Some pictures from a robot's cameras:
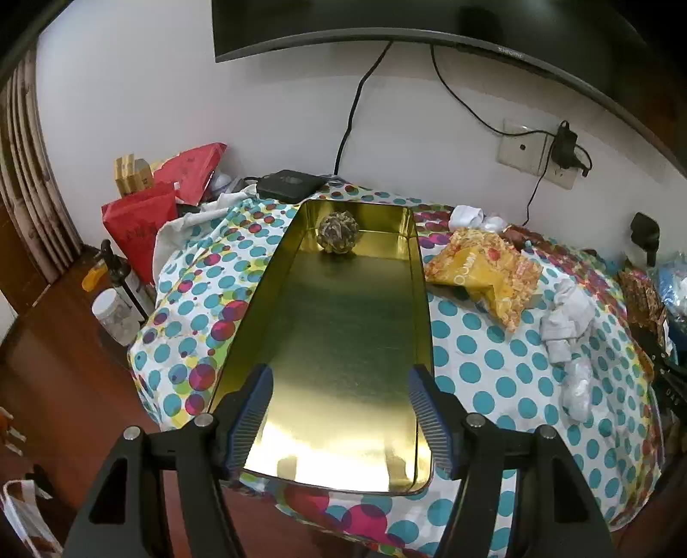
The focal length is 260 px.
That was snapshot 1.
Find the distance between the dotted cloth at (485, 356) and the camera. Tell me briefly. Somewhere near 0.242 meters.
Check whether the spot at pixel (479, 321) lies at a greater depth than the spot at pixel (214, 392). yes
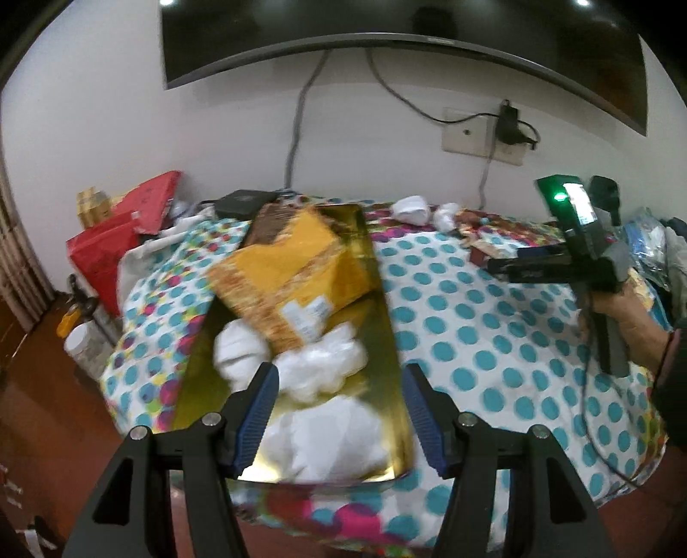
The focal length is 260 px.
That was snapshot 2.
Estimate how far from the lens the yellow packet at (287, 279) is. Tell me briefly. 0.216 meters or so.
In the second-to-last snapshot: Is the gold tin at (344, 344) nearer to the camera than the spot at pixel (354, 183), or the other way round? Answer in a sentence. It's the gold tin at (344, 344).
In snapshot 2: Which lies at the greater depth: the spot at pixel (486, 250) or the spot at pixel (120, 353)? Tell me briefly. the spot at pixel (486, 250)
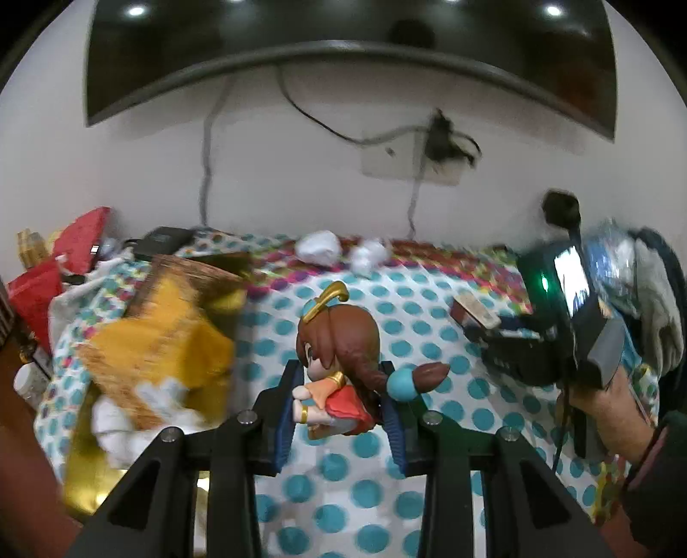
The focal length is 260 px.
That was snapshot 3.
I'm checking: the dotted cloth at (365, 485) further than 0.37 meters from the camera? no
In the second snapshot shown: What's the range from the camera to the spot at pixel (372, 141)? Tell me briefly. Maybe 0.429 meters.
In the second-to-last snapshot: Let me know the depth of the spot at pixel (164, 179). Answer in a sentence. I'd say 0.483 meters.
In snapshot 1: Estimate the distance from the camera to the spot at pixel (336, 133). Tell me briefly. Roughly 0.447 meters.
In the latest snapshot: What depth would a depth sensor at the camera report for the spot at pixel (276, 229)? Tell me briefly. Somewhere near 0.477 meters.
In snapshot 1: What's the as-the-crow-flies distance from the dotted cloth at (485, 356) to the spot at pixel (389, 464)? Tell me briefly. approx 0.150 meters
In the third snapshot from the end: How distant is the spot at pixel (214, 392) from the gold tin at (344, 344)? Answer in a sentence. I'd say 0.132 meters.
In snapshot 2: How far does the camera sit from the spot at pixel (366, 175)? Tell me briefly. Roughly 0.478 meters from the viewpoint.
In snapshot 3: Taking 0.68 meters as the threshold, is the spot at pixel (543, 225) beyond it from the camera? no
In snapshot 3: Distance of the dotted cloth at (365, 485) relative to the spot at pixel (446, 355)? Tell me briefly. Around 0.161 meters.
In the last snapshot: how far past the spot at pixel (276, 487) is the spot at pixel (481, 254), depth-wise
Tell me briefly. Roughly 0.283 meters.
